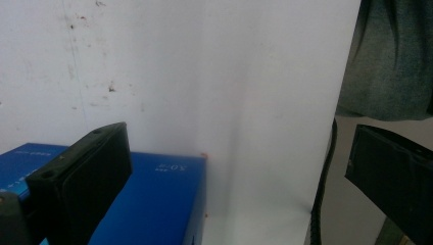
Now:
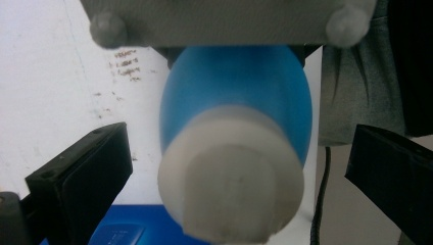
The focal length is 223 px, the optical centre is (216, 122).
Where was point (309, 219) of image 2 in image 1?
[314, 187]
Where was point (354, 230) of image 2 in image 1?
[336, 224]
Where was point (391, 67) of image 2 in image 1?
out of view
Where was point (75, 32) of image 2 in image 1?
out of view
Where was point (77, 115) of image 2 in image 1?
[41, 21]
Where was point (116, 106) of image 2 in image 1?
[95, 14]
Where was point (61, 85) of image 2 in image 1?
out of view
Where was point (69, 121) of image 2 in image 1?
[31, 29]
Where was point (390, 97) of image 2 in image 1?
[423, 59]
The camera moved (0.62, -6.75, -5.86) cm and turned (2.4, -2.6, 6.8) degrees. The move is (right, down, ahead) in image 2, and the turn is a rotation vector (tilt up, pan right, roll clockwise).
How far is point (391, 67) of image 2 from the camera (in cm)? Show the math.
Same point in image 1: out of view, so can't triangulate
Depth by eye ~ 33.6 cm
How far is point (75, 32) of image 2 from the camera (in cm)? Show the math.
Same point in image 1: out of view, so can't triangulate
Depth by eye ~ 27.5 cm
